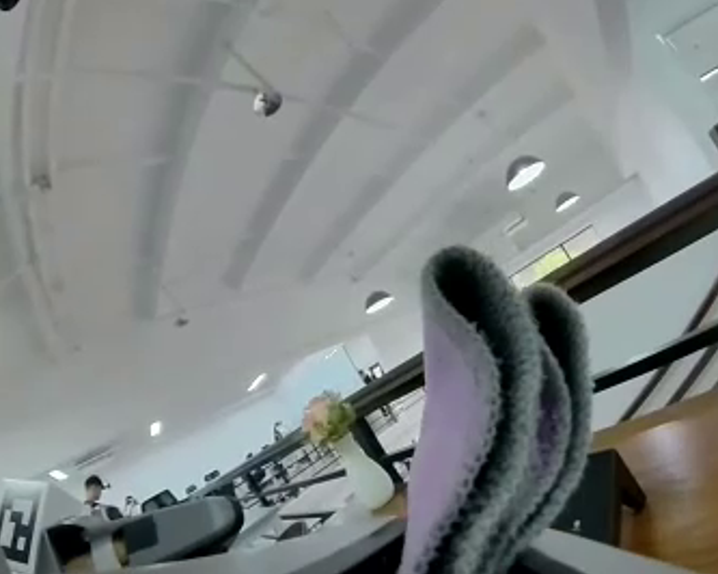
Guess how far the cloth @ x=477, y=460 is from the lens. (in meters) approximately 0.061 m
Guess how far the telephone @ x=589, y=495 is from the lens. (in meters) approximately 0.219 m
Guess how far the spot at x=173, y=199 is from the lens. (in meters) approximately 3.805 m
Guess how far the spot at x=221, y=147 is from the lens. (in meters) approximately 3.573 m
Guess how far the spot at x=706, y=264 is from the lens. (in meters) approximately 1.169 m
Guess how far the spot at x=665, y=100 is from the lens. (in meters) approximately 1.921 m
